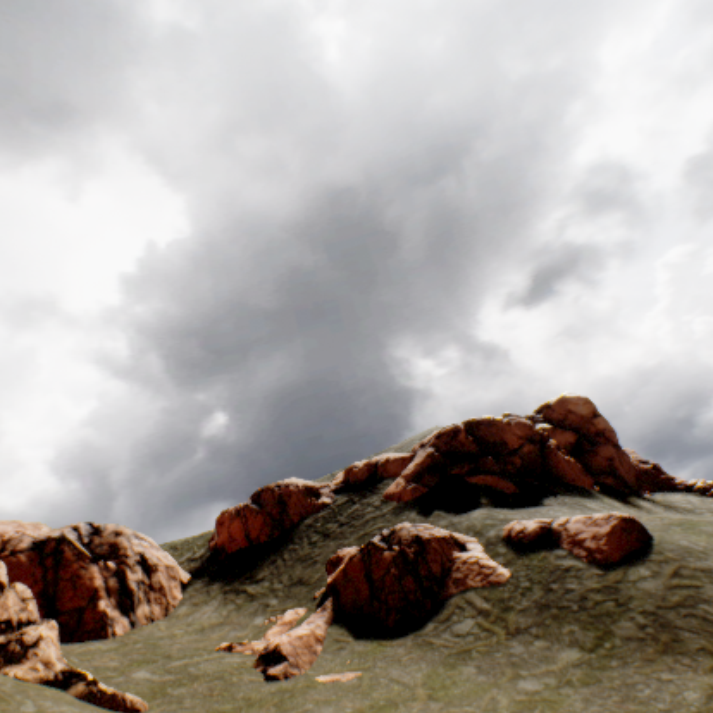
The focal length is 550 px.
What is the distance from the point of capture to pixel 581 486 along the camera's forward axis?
32742 millimetres

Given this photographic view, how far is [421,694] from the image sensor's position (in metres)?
16.1

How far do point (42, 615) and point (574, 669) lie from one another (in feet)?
70.3

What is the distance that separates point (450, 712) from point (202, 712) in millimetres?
6827

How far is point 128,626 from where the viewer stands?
25.5m

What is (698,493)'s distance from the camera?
3990 cm

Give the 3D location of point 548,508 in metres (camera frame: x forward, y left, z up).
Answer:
(27.48, -8.72, -7.12)

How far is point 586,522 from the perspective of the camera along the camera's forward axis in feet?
74.0

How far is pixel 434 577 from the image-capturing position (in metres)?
22.5

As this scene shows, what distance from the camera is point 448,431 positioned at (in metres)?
33.5

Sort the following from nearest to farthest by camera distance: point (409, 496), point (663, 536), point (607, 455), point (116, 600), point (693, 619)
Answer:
point (693, 619), point (663, 536), point (116, 600), point (409, 496), point (607, 455)

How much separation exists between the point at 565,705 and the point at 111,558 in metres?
21.9

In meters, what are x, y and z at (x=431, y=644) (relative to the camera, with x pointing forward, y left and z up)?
(18.98, -2.26, -9.37)

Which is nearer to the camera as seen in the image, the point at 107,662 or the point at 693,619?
the point at 693,619

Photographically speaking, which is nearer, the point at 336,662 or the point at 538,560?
the point at 336,662

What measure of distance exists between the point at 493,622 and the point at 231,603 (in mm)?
13567

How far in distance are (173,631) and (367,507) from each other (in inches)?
466

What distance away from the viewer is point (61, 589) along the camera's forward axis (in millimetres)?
24866

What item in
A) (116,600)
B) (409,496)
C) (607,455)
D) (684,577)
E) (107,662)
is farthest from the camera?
(607,455)

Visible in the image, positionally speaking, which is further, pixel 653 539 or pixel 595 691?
pixel 653 539

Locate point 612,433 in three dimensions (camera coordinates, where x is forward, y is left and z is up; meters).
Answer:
(41.82, -17.74, -5.42)

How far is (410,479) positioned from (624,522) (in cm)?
1196

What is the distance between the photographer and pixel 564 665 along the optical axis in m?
16.7
